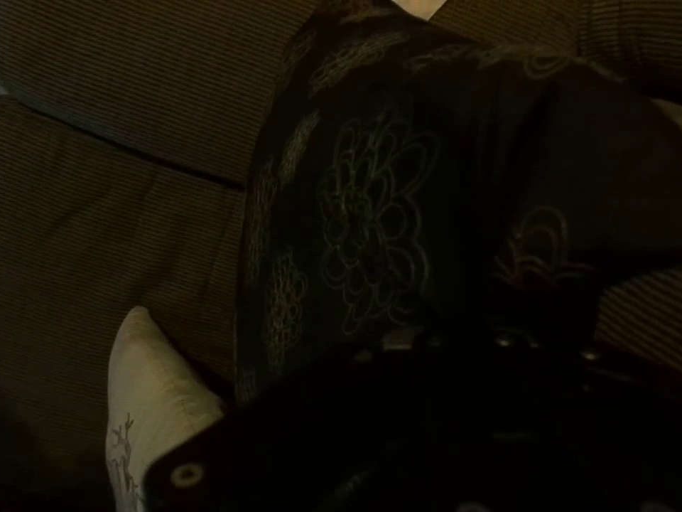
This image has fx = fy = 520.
(1) Depth to the point at (x=6, y=89), please. In centimeters, please.
Solution: 58.9 cm
(2) Guess how far the point at (x=54, y=29) is from the lens. In centimeters, please.
Solution: 55.5 cm
(3) Depth check: which is nearer the camera, the point at (x=151, y=300) or the point at (x=241, y=21)?
Solution: the point at (x=241, y=21)
